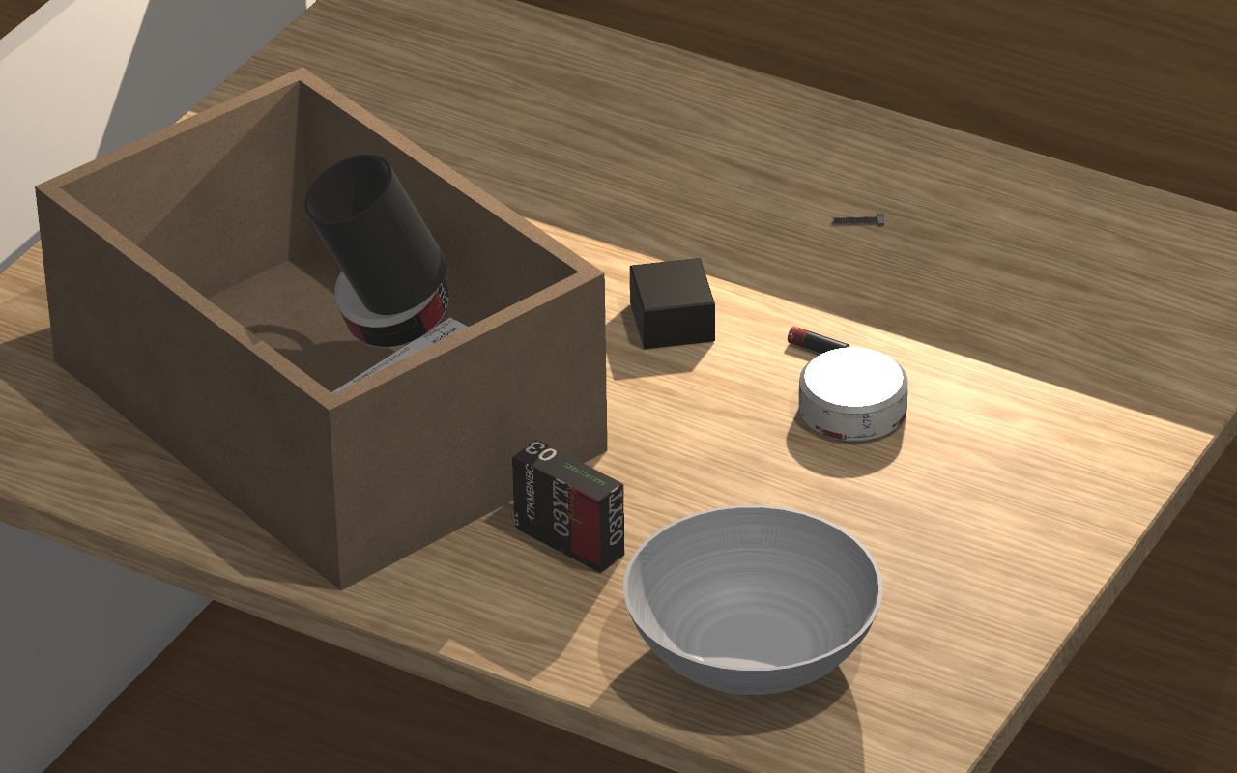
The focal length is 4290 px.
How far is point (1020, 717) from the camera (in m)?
3.109
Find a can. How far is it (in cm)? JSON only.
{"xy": [852, 394], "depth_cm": 333.7}
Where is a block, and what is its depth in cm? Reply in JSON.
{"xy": [672, 303], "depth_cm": 342.8}
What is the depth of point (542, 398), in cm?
325.9
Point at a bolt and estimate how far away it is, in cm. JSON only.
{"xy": [861, 219], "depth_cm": 357.7}
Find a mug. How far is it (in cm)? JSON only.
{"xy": [375, 234], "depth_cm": 323.8}
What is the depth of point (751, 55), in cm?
376.6
